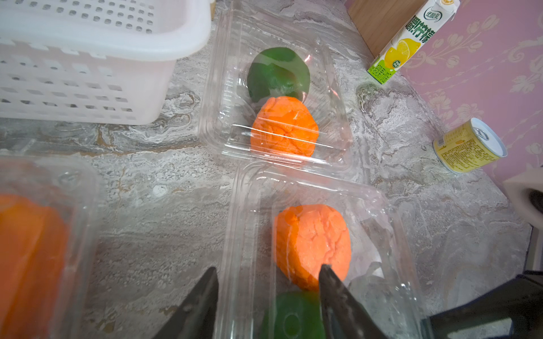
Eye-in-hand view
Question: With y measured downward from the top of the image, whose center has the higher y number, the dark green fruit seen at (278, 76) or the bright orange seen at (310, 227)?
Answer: The bright orange.

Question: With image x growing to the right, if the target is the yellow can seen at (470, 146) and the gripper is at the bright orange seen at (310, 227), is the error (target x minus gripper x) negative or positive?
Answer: Positive.

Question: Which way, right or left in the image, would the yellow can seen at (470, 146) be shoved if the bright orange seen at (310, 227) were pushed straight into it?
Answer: Right.

